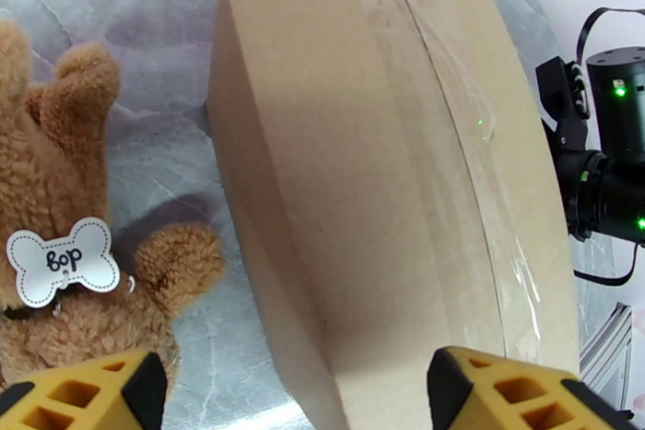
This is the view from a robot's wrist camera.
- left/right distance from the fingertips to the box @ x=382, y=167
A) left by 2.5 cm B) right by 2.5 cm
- B
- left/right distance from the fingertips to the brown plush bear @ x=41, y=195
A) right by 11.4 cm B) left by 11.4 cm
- B
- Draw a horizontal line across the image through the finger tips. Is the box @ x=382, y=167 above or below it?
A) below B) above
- B
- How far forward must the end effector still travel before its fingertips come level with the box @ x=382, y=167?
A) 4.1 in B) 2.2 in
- B
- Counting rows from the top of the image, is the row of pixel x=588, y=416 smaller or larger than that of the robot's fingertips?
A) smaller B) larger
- B
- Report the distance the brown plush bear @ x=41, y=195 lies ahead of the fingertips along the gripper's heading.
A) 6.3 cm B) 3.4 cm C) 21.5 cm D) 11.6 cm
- A
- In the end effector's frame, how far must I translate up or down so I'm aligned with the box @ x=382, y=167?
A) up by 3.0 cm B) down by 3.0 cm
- A
